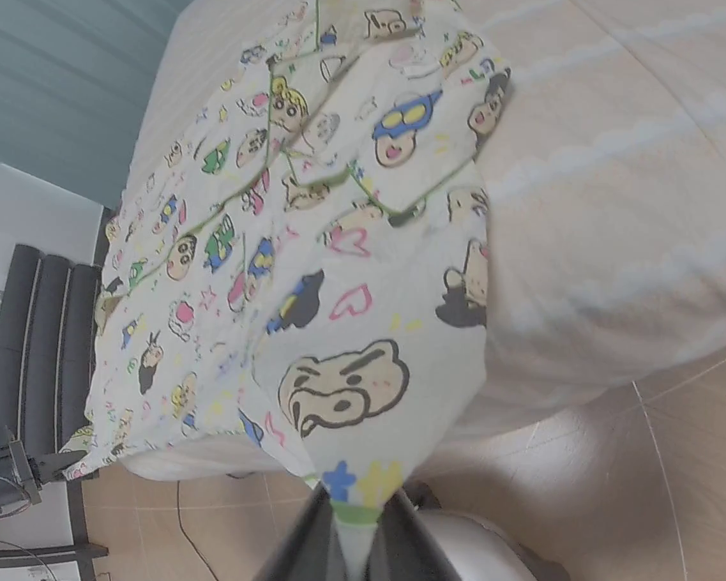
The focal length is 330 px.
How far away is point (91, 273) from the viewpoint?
5.129 ft

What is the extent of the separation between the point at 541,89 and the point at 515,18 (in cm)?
8.8

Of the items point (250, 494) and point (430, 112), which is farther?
point (250, 494)

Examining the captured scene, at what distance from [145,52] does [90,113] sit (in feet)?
1.531

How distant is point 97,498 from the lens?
1.144 metres

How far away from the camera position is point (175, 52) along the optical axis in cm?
72.3

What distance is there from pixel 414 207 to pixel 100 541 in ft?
6.622

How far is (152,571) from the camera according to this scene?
2.750 feet

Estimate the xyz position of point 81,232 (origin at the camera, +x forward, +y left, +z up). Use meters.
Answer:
(1.639, 1.752, 0.382)

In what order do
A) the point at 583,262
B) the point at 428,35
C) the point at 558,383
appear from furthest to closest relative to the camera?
the point at 428,35
the point at 558,383
the point at 583,262

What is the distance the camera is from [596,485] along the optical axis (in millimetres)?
414

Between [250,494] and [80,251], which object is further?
[80,251]

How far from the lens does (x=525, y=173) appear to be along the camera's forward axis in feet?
0.579

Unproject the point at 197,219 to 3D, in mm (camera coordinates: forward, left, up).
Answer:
(324, 176, 76)

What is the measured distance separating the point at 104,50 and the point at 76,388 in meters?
1.631

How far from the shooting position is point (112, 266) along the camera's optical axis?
0.462 m

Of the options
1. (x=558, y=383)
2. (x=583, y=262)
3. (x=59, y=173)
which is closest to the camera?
(x=583, y=262)

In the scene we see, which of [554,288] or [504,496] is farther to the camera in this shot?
[504,496]

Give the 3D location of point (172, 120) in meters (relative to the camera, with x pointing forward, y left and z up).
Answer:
(0.521, 0.352, 0.320)

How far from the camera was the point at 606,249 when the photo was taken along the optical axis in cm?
14.7

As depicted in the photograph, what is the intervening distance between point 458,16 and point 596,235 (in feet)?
0.639

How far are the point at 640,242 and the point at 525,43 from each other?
0.556ft

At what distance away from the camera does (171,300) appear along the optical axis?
1.010ft
